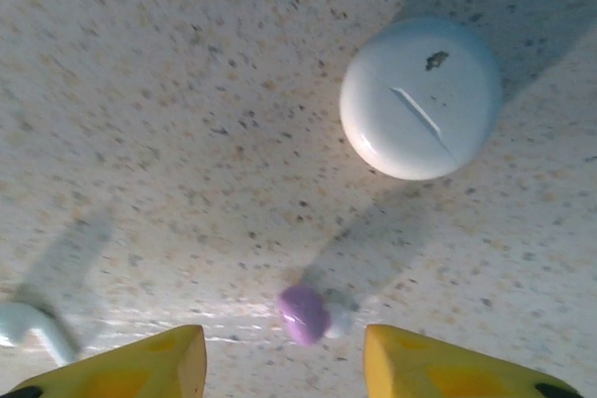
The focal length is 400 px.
From the camera's view, does putting your hand on the left side of the tiny purple earbud at (305, 312) and pushing move the tiny purple earbud at (305, 312) toward the white earbud at (26, 327)?
(A) yes
(B) no

(B)

Turn the picture a quarter turn clockwise: would the tiny purple earbud at (305, 312) be above or below the white earbud at (26, 327)?
(A) below
(B) above

(A)

